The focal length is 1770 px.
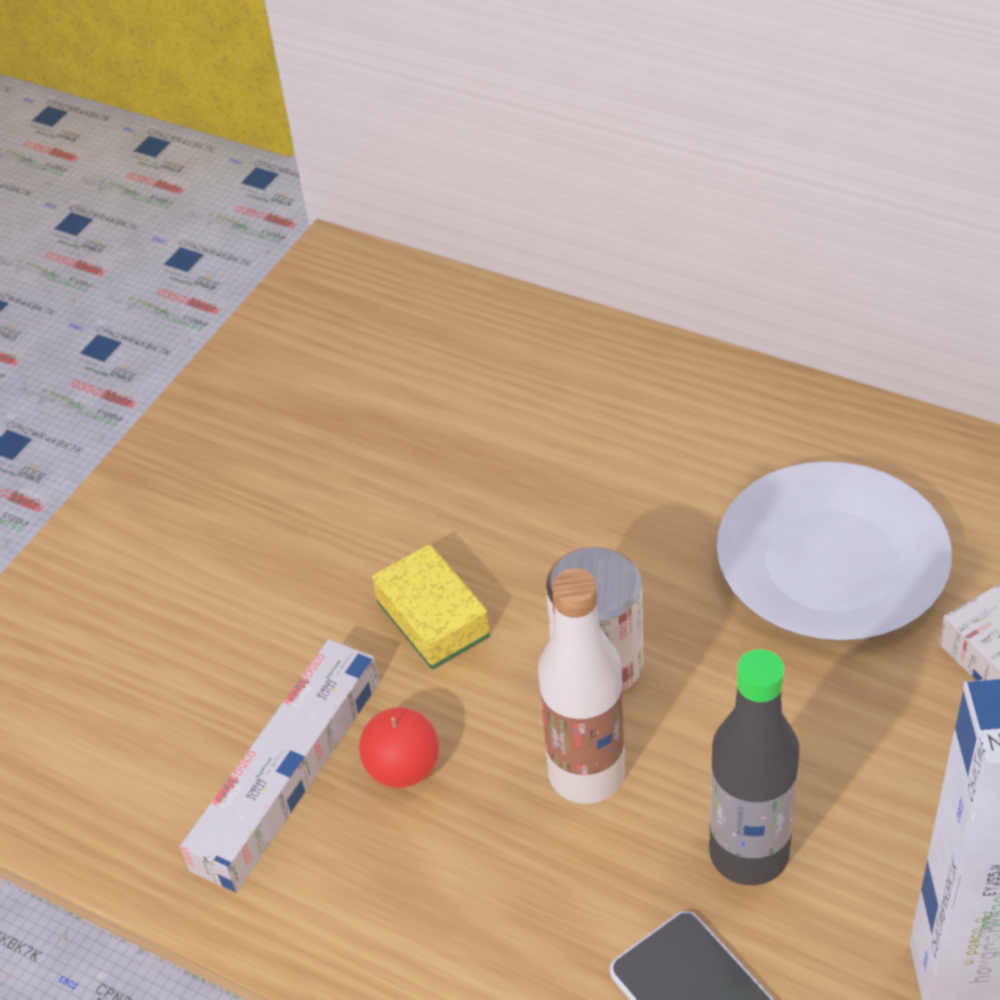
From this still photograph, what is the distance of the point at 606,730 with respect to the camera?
129.7 centimetres

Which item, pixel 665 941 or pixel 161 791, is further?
pixel 161 791

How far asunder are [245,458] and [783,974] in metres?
0.686

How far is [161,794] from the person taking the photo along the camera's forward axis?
4.580 ft

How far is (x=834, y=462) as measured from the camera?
60.90 inches

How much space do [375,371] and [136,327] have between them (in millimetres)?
1258

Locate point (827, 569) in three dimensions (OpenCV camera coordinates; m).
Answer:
(0.276, 0.058, 1.491)

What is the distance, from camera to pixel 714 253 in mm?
1614

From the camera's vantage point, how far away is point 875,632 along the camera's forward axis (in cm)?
142.3

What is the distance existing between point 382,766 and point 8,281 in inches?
72.88

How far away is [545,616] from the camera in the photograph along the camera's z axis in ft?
4.872

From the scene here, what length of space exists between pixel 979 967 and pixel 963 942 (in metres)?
0.041

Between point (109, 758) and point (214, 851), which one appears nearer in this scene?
point (214, 851)

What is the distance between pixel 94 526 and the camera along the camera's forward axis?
158.9 centimetres

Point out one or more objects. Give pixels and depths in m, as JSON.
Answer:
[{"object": "bottle", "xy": [581, 696], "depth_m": 1.258}, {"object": "sponge", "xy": [431, 606], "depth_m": 1.453}]

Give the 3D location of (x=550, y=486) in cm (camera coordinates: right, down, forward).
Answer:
(4.5, -1.2, 158.1)

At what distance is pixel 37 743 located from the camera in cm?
143.7

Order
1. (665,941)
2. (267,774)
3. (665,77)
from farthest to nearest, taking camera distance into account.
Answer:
(665,77)
(267,774)
(665,941)
